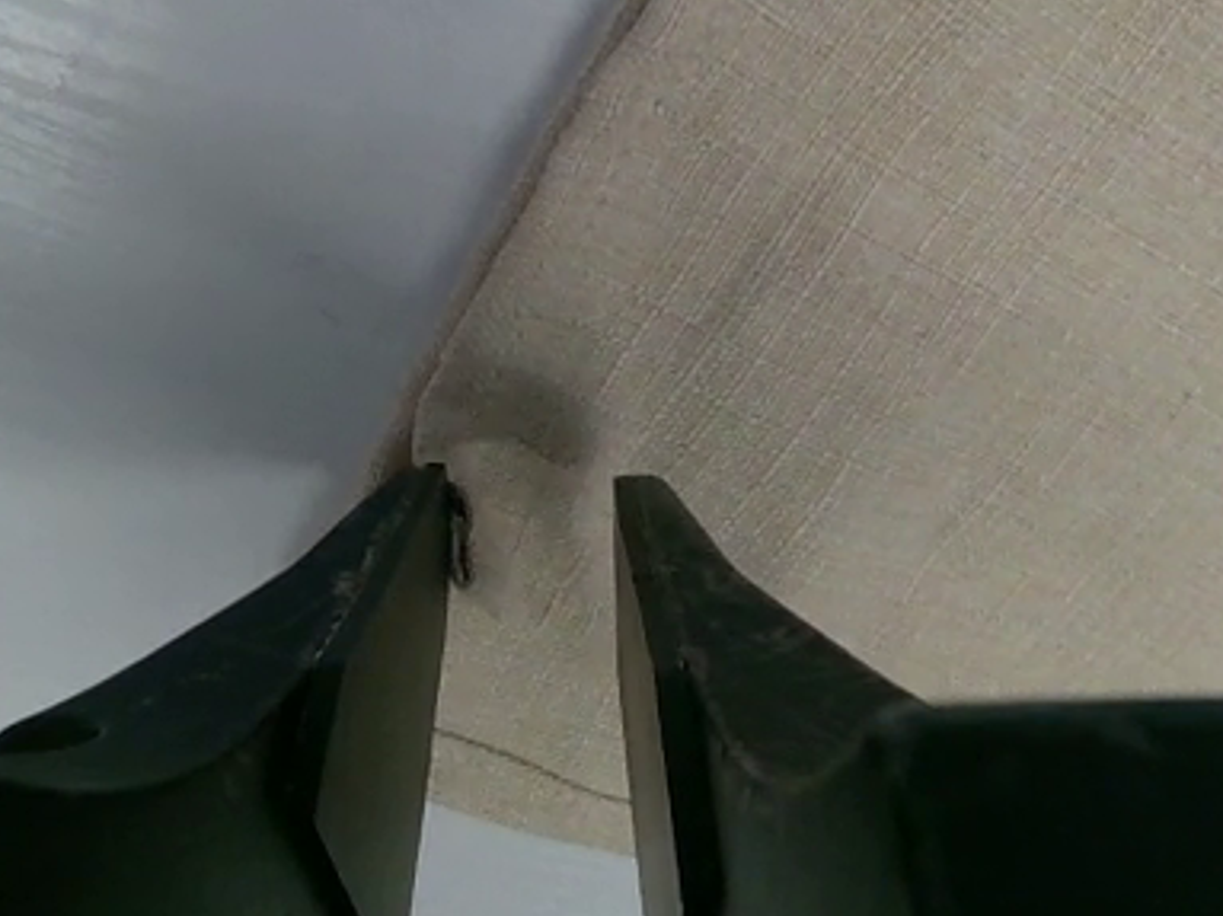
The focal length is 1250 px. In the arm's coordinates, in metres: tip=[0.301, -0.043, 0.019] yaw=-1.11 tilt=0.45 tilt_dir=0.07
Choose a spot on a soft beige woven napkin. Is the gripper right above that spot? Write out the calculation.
Soft beige woven napkin: at (1061, 221)
Going straight down, the gripper lands at: (517, 455)
Offset right in the picture ~ 0.068 m
Offset up in the picture ~ 0.027 m
Picture right, in the arm's axes = (cos(yaw), sin(yaw)) = (cos(-1.11), sin(-1.11)) = (0.445, -0.896)
Picture up, in the arm's axes = (-sin(yaw), cos(yaw)) = (0.896, 0.445)
Move = offset right * picture right + offset up * picture up = 0.068 * (0.445, -0.896) + 0.027 * (0.896, 0.445) = (0.054, -0.049) m
Target = tip + move = (0.301, -0.043) + (0.054, -0.049) = (0.355, -0.092) m
Distance to move = sqrt(0.054**2 + (-0.049)**2) = 0.073 m
Lined up (within 0.02 m)? 0.073 >= 0.02, so no
